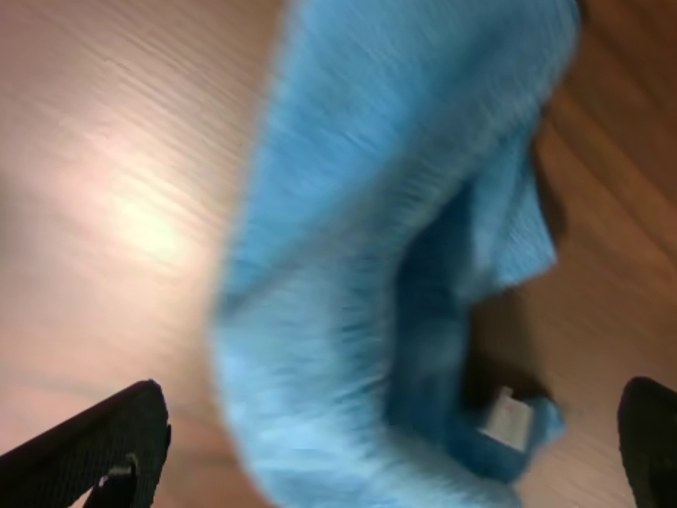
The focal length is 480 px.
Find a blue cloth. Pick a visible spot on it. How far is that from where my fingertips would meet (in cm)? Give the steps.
Where the fingertips would meet: pixel (384, 416), depth: about 9.5 cm
Blue cloth: pixel (391, 228), depth: about 16.5 cm
Ahead = object depth - fingertip depth = 16.5 - 9.5 = 7.0 cm
Right of the fingertips: about 0.2 cm
Down from the fingertips: about -3.9 cm
Total distance = sqrt(ahead^2 + right^2 + down^2) = sqrt(7.0^2 + 0.2^2 + (-3.9)^2) = 8.0 cm
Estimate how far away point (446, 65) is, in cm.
16.1
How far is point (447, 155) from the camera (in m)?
0.17
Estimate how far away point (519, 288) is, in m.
0.21
